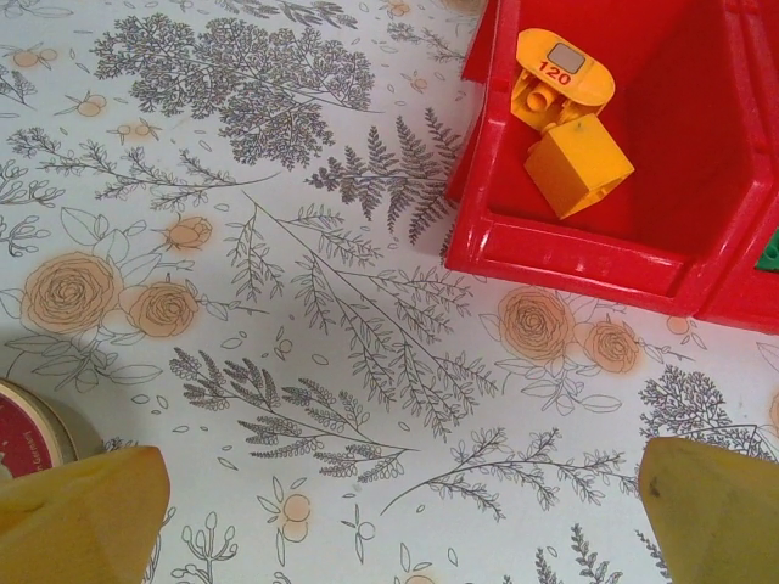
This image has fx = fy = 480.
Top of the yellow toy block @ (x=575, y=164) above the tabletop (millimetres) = 36
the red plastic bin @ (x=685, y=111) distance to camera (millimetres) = 240
